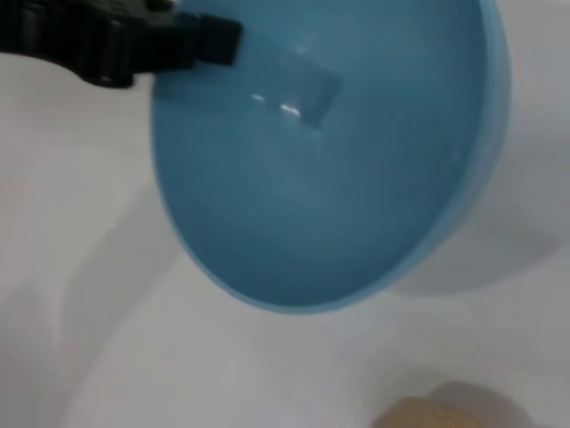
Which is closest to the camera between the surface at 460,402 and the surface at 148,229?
the surface at 460,402

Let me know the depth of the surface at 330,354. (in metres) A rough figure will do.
0.25 metres

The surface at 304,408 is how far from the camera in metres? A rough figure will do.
0.25 metres

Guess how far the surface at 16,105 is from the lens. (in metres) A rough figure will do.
0.48 metres

